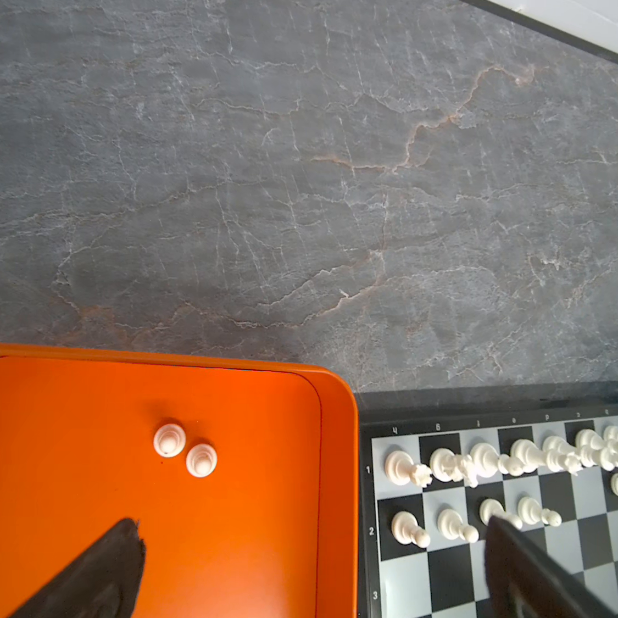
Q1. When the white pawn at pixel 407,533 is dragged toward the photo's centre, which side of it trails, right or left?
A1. Right

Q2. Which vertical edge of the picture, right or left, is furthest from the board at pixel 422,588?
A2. Left

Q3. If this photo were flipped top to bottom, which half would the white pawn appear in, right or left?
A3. Right

